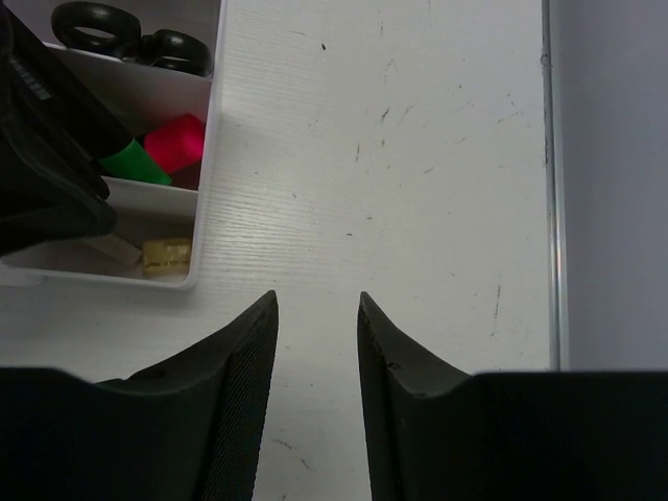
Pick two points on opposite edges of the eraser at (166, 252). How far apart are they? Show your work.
Actual span ~ 2.4 cm
Opposite edges: (166, 239), (166, 275)
Apparent span = 275 - 239 = 36 px
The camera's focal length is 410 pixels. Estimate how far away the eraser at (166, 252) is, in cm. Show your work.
Depth = focal length * actual span / apparent span = 410 * 2.4 / 36 = 27.3 cm
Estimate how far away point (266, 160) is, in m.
0.314
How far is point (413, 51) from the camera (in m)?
0.364
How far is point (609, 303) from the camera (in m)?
0.367
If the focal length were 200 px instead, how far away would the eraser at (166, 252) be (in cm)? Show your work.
Depth = focal length * actual span / apparent span = 200 * 2.4 / 36 = 13.3 cm
